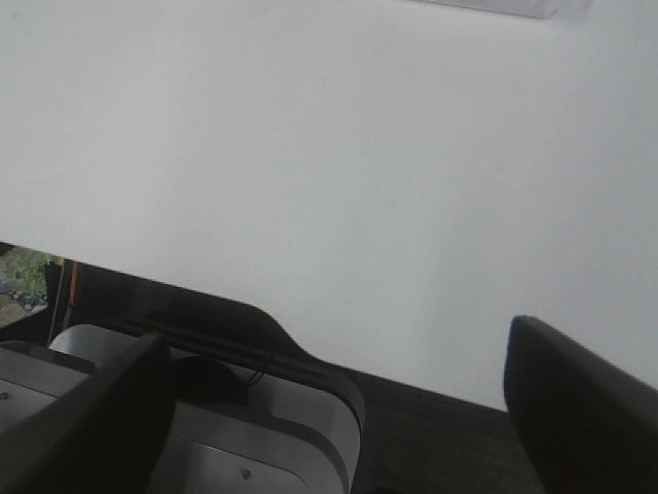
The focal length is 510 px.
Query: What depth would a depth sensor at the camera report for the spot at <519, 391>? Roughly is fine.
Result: 4 inches
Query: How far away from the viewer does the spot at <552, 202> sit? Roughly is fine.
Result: 13 inches
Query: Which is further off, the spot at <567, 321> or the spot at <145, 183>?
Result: the spot at <145, 183>
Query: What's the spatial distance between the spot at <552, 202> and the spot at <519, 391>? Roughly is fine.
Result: 10 inches
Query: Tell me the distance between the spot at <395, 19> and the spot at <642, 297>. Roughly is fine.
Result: 9 inches
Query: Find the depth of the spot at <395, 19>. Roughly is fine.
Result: 14 inches
